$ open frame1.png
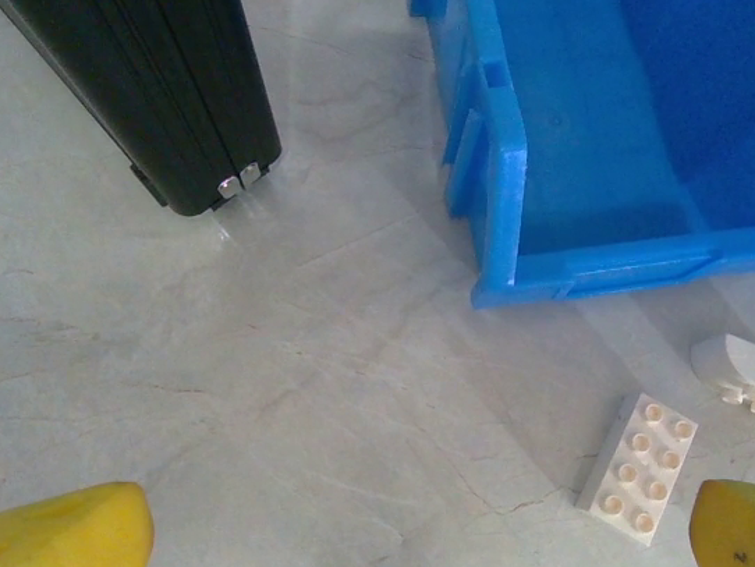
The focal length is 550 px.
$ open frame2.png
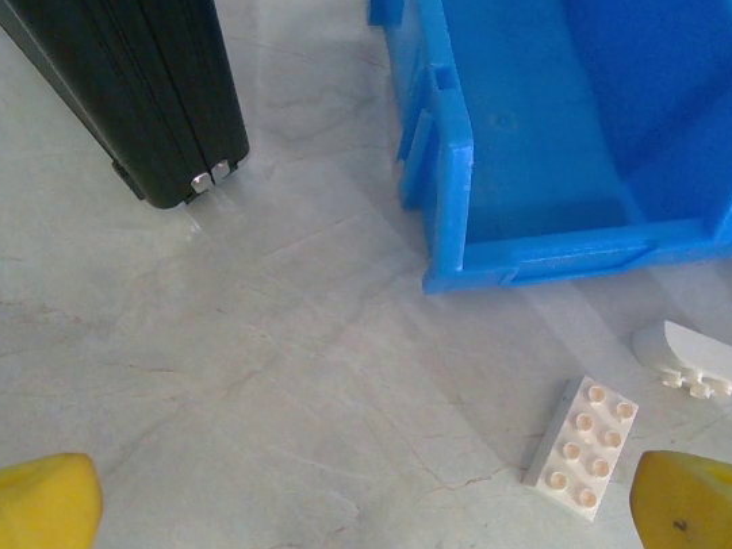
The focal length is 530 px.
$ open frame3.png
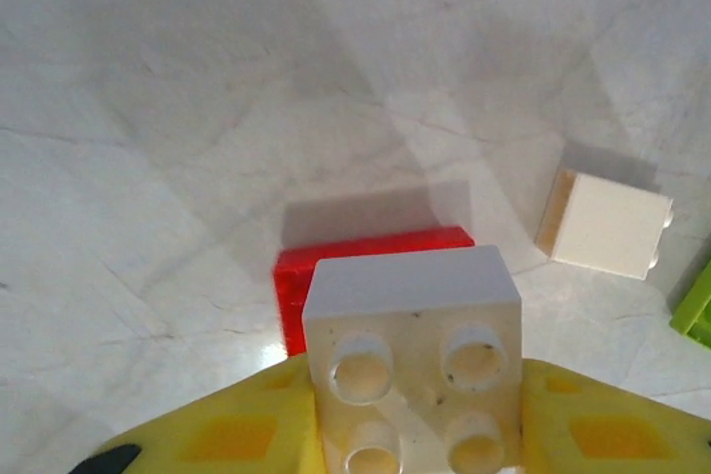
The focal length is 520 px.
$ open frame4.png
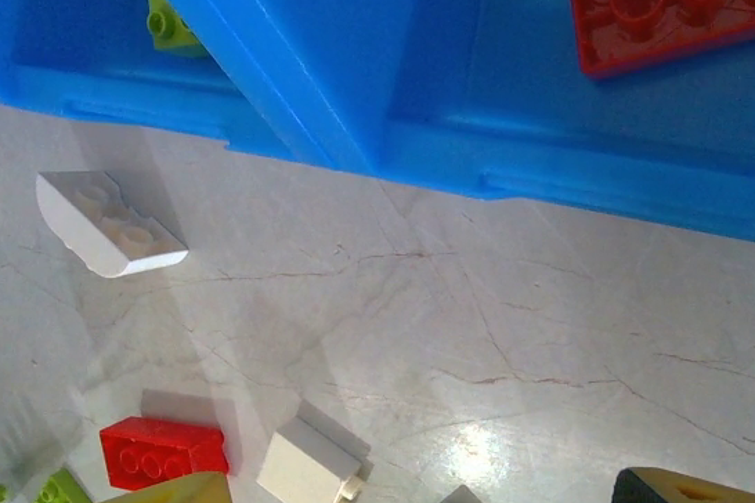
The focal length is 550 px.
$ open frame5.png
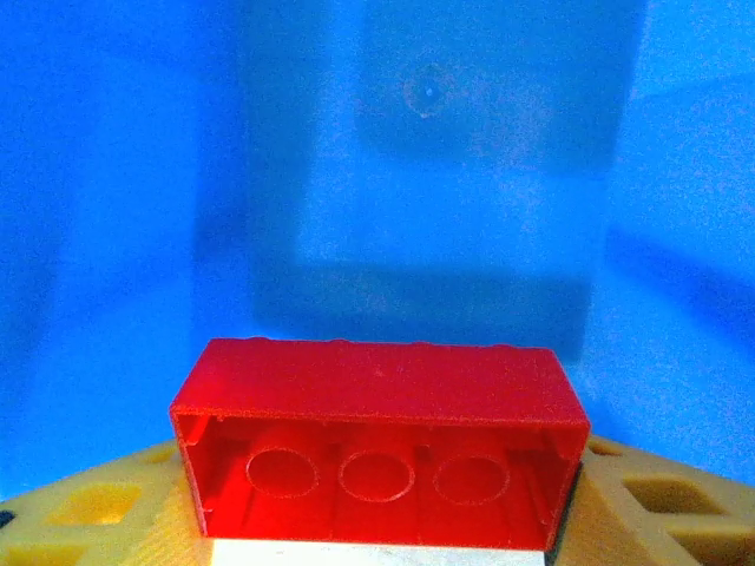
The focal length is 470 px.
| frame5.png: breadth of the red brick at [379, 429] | 3.4cm. |
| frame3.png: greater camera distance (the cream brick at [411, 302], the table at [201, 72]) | The table. |
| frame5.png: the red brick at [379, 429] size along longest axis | 6.1cm. |
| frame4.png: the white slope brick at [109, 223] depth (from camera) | 23.8cm. |
